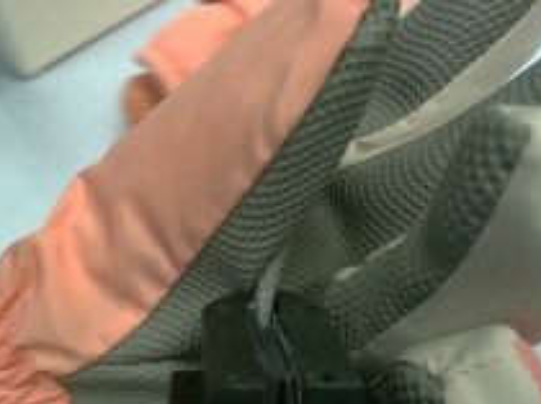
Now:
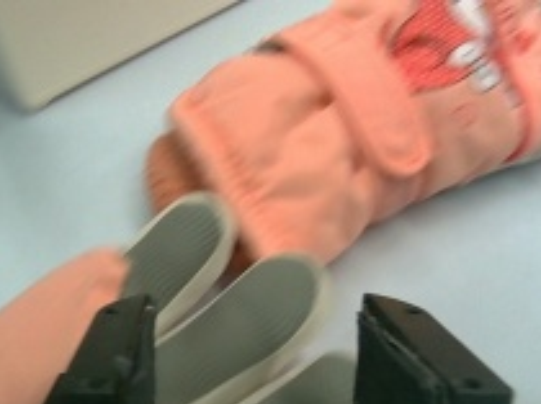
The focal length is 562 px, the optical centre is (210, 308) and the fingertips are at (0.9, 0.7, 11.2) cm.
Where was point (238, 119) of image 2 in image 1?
[187, 48]
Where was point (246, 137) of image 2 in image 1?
[192, 58]
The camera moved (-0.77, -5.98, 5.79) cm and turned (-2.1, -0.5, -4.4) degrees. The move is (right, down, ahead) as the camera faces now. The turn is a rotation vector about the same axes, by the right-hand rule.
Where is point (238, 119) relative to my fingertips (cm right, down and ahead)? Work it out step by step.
In image 1: (187, 48)
Lens distortion: small
Corrected for the turn = (187, 48) rotated by (2.1, 0.5, 4.4) degrees = (213, 22)
Shift in y = 22 - 119 = -97 px
Pixels from centre = 22 - 308 = -286 px
Depth = (focal length * move down - pixels from centre * move ahead) / shift = (562 * (-5.98) - (-286) * 5.79) / (-97) = (-3360.76 - (-1655.94)) / (-97) = -1704.82 / (-97) = 17.6 cm
Right of the camera = (x - centre x) * depth / focal length = (238 - 210) * 17.6 / 562 = 0.9 cm
Down from the camera = (y - centre y) * depth / focal length = (119 - 308) * 17.6 / 562 = -5.9 cm
From the fingertips = (right, down, depth) - fingertips = (0.9, -5.9, 17.6) - (0.9, 0.7, 11.2) = (0.0, -6.6, 6.4) cm
Between the fingers? no
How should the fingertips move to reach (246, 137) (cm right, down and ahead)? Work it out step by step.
In image 1: (192, 58)
Lens distortion: small
Corrected for the turn = (192, 58) rotated by (2.1, 0.5, 4.4) degrees = (217, 32)
Shift in y = 32 - 137 = -105 px
Pixels from centre = 32 - 308 = -276 px
Depth = (focal length * move down - pixels from centre * move ahead) / shift = (562 * (-5.98) - (-276) * 5.79) / (-105) = (-3360.76 - (-1598.04)) / (-105) = -1762.72 / (-105) = 16.8 cm
Right of the camera = (x - centre x) * depth / focal length = (246 - 210) * 16.8 / 562 = 1.1 cm
Down from the camera = (y - centre y) * depth / focal length = (137 - 308) * 16.8 / 562 = -5.1 cm
From the fingertips = (right, down, depth) - fingertips = (1.1, -5.1, 16.8) - (0.9, 0.7, 11.2) = (0.2, -5.8, 5.6) cm
Between the fingers? no
